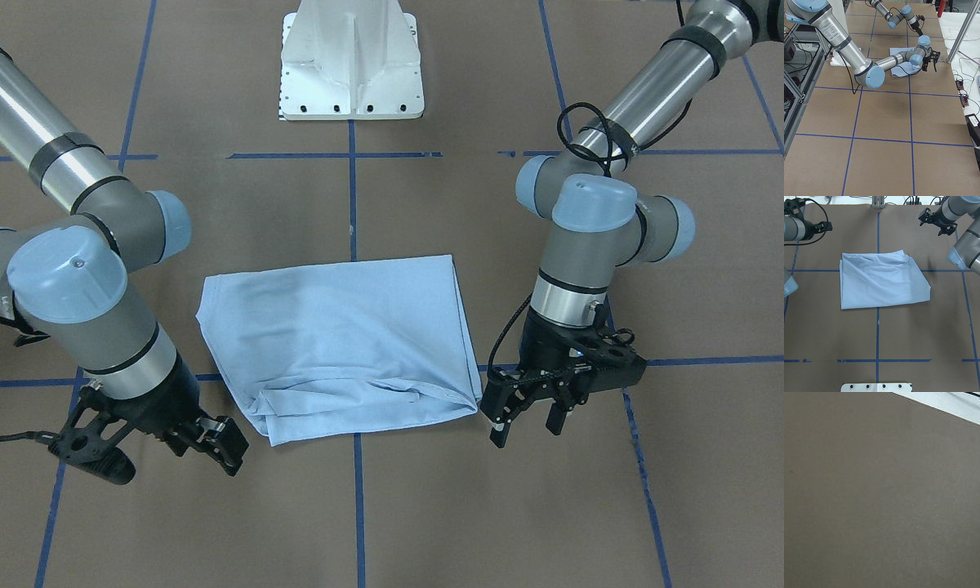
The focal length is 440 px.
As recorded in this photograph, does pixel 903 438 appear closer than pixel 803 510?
No

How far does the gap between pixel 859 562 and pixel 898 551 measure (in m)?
0.030

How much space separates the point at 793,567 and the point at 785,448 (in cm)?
9.2

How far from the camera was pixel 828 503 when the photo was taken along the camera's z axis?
31.0 centimetres

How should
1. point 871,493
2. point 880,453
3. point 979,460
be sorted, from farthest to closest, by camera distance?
point 979,460 → point 880,453 → point 871,493

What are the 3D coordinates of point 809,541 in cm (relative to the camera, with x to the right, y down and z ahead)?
(-4.7, 3.4, 29.0)

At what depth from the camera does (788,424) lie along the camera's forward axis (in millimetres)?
334

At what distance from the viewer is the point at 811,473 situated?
318 mm

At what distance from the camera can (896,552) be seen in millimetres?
308

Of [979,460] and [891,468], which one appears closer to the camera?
[891,468]

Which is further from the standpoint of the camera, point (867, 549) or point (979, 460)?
point (979, 460)

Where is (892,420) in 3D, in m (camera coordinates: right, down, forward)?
(0.009, -0.059, 0.373)

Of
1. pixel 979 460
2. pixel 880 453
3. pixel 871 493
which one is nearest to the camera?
pixel 871 493

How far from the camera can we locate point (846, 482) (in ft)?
1.065

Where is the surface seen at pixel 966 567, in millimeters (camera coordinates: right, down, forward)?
(61, 56, 321)

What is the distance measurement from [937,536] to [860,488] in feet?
0.222

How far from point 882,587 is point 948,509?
88 millimetres

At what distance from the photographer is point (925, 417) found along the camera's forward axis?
39.0 centimetres

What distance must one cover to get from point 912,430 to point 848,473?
79 millimetres

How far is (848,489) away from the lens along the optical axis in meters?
0.321

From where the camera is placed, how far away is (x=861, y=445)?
34.8 cm

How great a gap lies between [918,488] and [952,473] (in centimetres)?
3.9

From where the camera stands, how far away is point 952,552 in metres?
0.324
